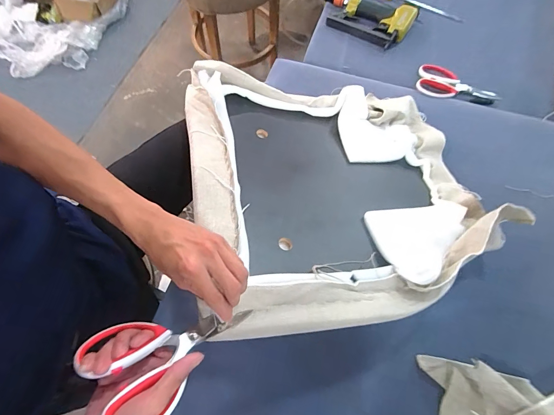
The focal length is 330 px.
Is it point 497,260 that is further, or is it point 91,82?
point 91,82

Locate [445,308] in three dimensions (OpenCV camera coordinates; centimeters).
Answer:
(29.5, 18.0, 59.3)

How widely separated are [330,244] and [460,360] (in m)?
0.303

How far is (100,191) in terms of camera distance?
0.349 meters

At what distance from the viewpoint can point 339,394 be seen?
53.1 centimetres

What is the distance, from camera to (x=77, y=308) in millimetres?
379

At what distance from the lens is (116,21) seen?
1.940 metres

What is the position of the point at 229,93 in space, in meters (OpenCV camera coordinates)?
(-0.087, -0.207, 0.602)

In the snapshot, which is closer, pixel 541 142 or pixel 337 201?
pixel 337 201

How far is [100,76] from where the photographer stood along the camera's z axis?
1791mm

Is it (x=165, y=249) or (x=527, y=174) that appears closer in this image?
(x=165, y=249)

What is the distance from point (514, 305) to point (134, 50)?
207.8 cm

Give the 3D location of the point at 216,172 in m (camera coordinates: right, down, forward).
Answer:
(-0.095, -0.054, 0.505)

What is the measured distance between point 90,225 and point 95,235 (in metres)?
0.016

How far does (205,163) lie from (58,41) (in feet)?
6.350

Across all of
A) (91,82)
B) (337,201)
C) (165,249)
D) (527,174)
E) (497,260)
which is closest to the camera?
(165,249)

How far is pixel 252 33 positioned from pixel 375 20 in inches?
47.33

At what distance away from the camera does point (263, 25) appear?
185.3 centimetres

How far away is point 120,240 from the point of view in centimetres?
48.6

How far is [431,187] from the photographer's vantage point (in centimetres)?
62.8

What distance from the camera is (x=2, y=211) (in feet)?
0.904

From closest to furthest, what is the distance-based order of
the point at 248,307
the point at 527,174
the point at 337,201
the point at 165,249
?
1. the point at 165,249
2. the point at 248,307
3. the point at 337,201
4. the point at 527,174

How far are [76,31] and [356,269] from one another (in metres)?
2.167
